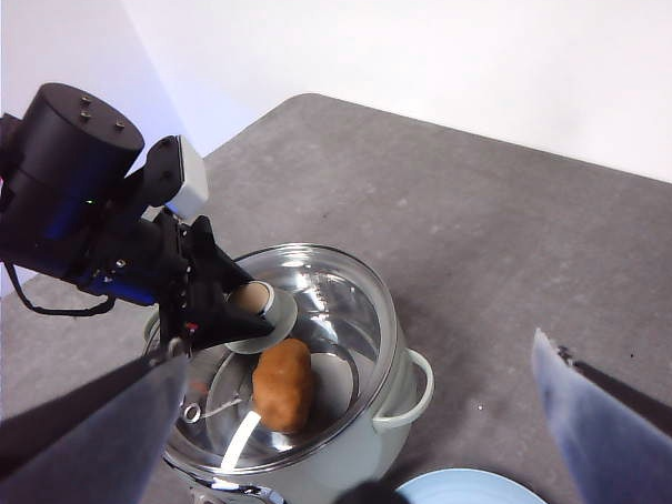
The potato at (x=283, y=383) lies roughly 34.7 centimetres from the fingertips.
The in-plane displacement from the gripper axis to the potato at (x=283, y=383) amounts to 7.3 centimetres to the left and 20.2 centimetres down.
